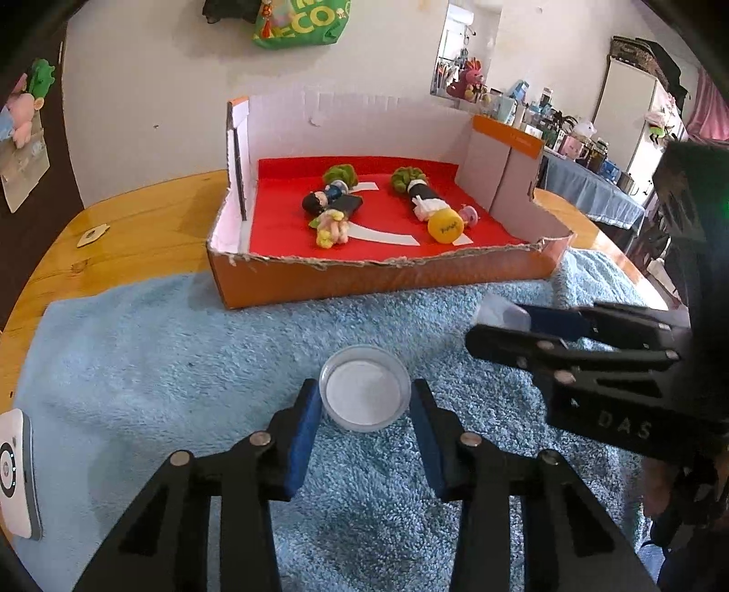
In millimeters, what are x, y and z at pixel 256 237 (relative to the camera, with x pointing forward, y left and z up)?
(207, 88, 63)

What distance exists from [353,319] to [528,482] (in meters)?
0.125

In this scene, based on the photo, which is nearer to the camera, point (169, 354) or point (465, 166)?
point (169, 354)

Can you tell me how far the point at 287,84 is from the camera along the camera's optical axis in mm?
799

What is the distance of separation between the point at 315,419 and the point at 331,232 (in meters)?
0.137

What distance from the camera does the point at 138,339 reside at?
0.438 feet

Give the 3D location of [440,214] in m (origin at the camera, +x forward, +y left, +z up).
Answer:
(0.212, -0.061, 0.083)

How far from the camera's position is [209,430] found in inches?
4.32

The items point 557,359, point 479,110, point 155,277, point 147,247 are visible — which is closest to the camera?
point 557,359

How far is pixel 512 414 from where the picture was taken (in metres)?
0.134

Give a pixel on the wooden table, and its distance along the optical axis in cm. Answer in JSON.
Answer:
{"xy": [137, 228], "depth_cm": 22.2}

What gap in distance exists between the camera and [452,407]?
13.6 centimetres

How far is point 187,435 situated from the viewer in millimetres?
106

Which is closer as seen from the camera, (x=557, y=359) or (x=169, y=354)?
(x=557, y=359)

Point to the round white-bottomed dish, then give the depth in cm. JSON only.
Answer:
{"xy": [365, 387], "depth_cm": 12.5}

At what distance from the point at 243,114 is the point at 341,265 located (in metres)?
0.192

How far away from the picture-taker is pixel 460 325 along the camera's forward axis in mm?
172

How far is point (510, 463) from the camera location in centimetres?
6.7

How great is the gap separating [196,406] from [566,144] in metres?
1.622
